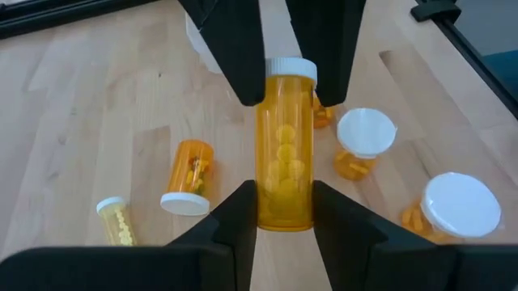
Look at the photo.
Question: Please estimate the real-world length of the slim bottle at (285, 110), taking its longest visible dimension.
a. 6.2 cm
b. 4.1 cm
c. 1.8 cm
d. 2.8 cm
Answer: a. 6.2 cm

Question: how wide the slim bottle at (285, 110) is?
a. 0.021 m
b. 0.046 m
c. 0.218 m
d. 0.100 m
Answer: a. 0.021 m

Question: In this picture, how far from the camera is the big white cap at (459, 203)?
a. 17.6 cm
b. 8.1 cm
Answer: a. 17.6 cm

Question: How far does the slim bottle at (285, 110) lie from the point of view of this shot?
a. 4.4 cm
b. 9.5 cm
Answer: b. 9.5 cm

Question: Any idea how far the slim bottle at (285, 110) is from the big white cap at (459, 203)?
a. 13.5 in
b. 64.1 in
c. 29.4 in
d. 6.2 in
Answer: d. 6.2 in

